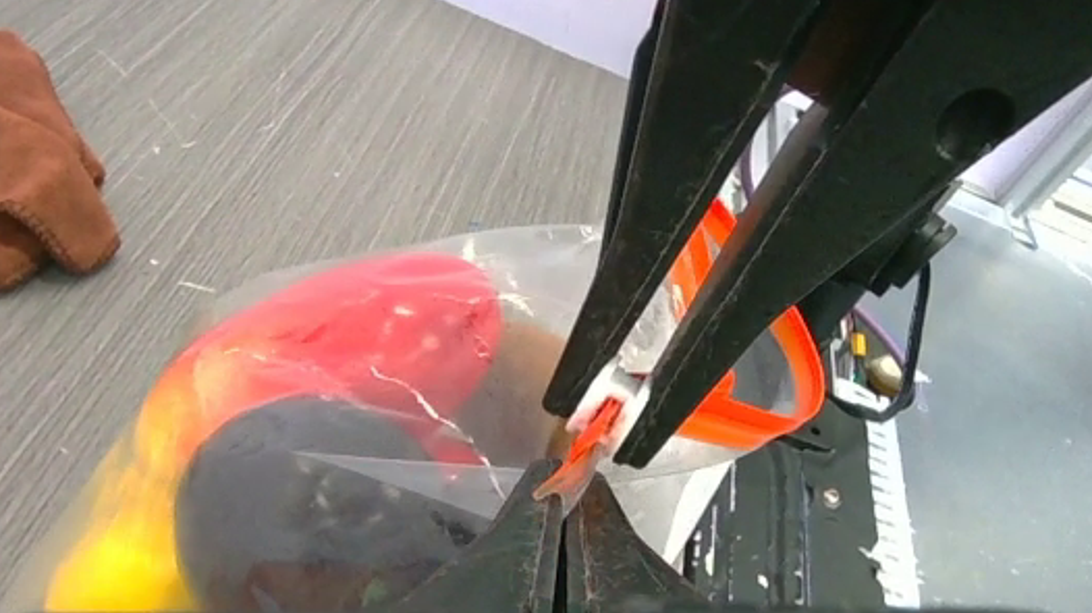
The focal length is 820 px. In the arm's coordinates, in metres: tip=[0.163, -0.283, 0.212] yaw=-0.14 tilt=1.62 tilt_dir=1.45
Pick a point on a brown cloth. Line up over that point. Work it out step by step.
Brown cloth: at (5, 177)
Spot straight below the gripper: (559, 480)
Gap right in the image ~ -0.212 m
Gap up in the image ~ 0.216 m
Image right, in the arm's axes = (cos(yaw), sin(yaw)) = (cos(-0.14), sin(-0.14)) = (0.990, -0.140)
Image up, in the arm's axes = (-sin(yaw), cos(yaw)) = (0.140, 0.990)
Move = gap right * image right + gap up * image up = -0.212 * (0.990, -0.140) + 0.216 * (0.140, 0.990) = (-0.180, 0.244) m
Goal = tip + move = (0.163, -0.283) + (-0.180, 0.244) = (-0.017, -0.039) m
Distance to move = sqrt((-0.180)**2 + 0.244**2) = 0.303 m
Lined up before moving (within 0.02 m)? 0.303 >= 0.02, so no
